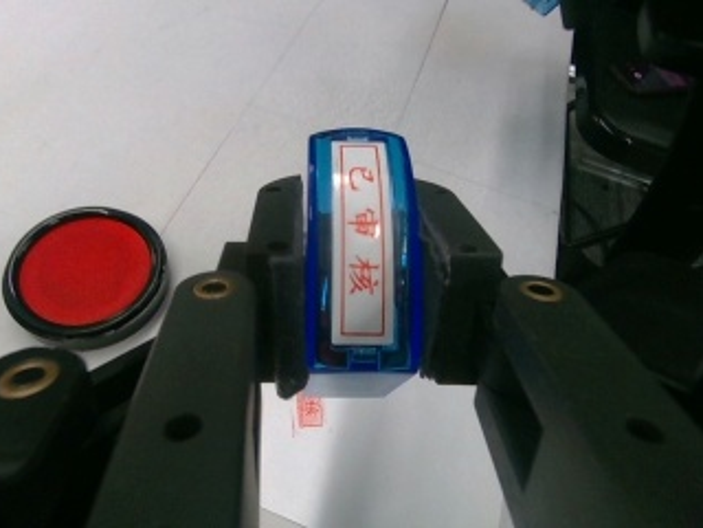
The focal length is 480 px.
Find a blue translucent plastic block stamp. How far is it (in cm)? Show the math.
Position in the image: (361, 225)
Edges: (364, 130), (364, 372)
Span in pixels = 372 - 130 = 242 px
Physical span ≈ 5.2 cm
Depth = focal length · physical span / span in pixels = 480 · 5.2 / 242 = 10.3 cm
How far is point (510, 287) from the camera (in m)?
0.08
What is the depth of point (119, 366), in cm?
7.6
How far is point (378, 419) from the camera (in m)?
0.20
